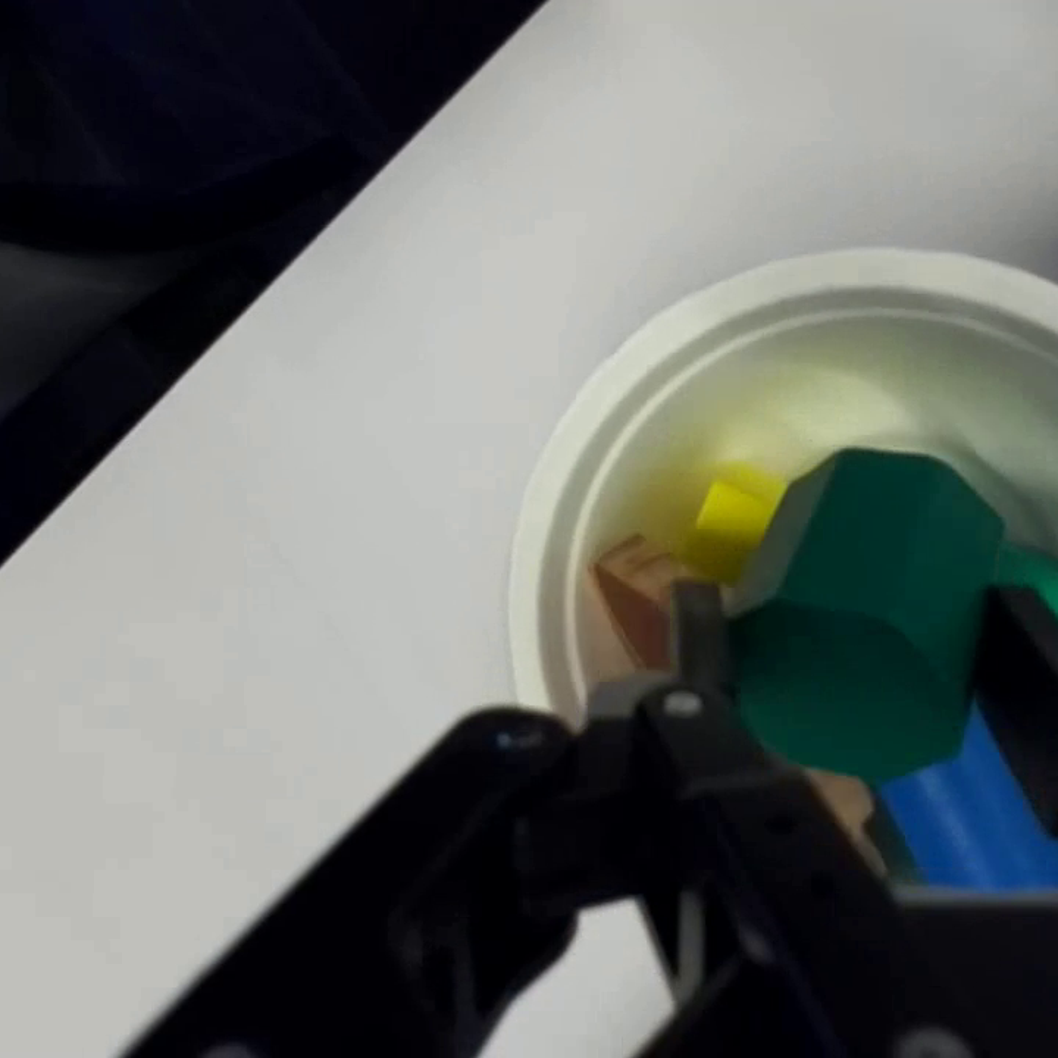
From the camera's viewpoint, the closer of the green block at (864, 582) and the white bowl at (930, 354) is the green block.
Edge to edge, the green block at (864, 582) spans 4 cm.
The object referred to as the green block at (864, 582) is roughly 5 cm long.
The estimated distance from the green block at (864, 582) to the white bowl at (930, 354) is 8 cm.
